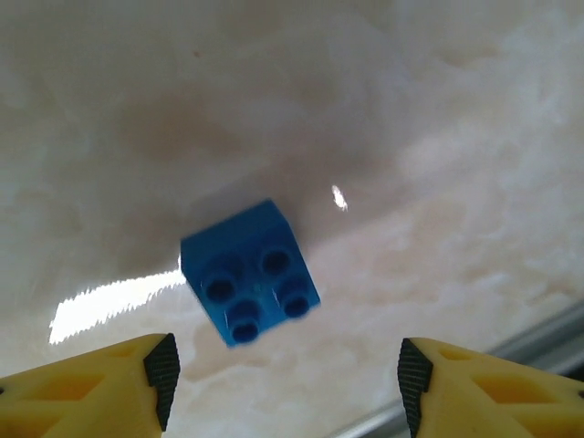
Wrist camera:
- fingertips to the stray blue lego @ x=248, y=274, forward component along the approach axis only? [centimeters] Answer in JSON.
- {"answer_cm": 1.2}
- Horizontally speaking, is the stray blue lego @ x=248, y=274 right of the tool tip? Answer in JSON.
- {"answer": false}
